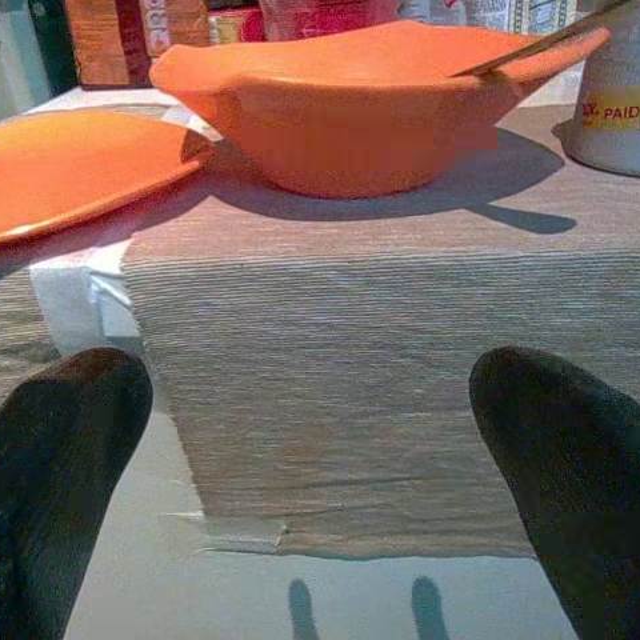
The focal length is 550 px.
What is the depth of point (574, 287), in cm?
19.7
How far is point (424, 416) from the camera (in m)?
0.243
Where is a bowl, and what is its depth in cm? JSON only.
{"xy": [356, 114], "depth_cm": 18.5}
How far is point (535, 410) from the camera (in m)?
0.082
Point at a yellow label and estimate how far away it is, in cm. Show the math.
Location: (623, 107)
Endpoints: (634, 87), (637, 128)
Size in the image = sqrt((637 - 634)^2 + (128 - 87)^2) = 41 px
True size: about 1.7 cm
Depth = focal length * true size / size in the image = 550 * 1.7 / 41 = 22.8 cm
